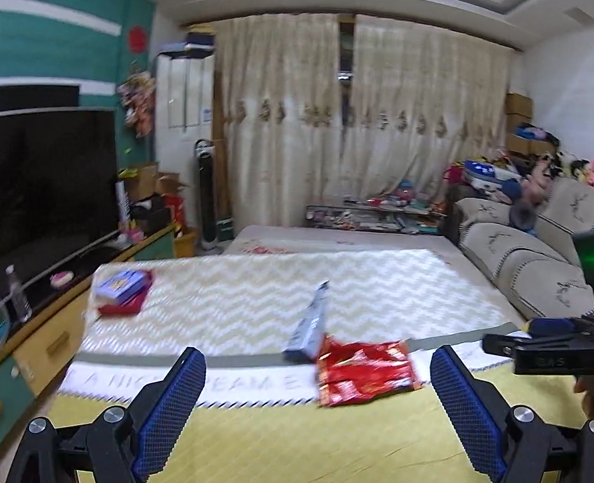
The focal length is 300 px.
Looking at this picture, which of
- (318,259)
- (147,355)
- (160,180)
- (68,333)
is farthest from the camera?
(160,180)

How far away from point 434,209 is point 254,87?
6.725 feet

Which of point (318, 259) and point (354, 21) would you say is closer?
point (318, 259)

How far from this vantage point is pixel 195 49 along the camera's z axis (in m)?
2.140

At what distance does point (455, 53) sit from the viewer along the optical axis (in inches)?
88.57

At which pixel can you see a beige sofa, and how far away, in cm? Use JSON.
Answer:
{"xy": [563, 262], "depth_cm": 120.5}

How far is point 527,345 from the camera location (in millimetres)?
163

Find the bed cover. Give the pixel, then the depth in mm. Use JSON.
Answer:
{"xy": [297, 479], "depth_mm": 171}

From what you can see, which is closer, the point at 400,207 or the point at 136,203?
the point at 136,203

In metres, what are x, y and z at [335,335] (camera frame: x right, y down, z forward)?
(0.046, 0.111, 0.347)

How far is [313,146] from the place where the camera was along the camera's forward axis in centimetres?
283.0

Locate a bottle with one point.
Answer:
(19, 294)

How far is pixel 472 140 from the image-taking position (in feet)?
8.317

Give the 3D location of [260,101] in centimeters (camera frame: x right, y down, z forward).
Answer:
(-36.2, -134.4, 266.4)

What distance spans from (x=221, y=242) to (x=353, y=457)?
2501 millimetres

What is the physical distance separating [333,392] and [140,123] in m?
2.459

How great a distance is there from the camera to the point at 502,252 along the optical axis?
4.927ft

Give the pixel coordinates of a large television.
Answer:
[17,198]

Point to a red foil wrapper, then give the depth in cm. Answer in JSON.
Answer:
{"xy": [365, 373], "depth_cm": 26.9}

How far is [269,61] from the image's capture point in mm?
2533

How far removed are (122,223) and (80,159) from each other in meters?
0.530

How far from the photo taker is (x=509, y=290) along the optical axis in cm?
135.2
